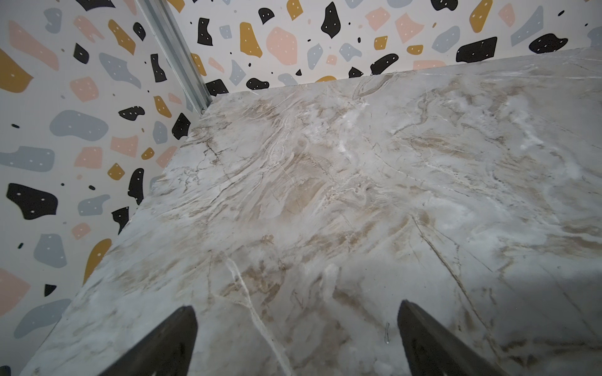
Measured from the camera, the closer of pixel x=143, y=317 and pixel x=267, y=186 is pixel x=143, y=317.
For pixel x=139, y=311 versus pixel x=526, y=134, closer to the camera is pixel x=139, y=311.
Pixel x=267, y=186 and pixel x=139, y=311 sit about 16 cm from each other.
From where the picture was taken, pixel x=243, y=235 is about 22 cm away.
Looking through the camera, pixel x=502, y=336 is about 13 cm away.
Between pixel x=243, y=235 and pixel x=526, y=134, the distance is 32 cm.
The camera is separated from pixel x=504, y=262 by 16 cm.
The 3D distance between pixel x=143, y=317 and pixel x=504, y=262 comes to 30 cm.
